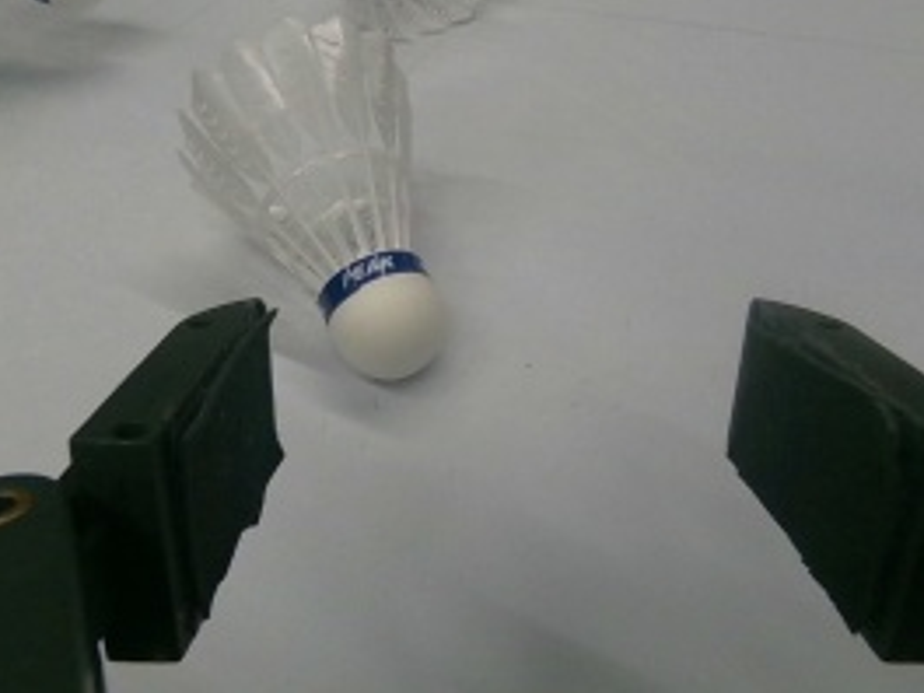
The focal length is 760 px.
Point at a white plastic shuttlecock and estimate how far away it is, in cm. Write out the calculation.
Location: (299, 117)
Endpoints: (278, 26), (329, 334)
Size in pixels = sqrt((329 - 278)^2 + (334 - 26)^2) = 312 px
Real size: about 7.2 cm
Depth = focal length * real size / size in pixels = 760 * 7.2 / 312 = 17.5 cm
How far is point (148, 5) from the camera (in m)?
0.345
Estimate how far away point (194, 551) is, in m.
0.071
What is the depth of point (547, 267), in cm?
19.6
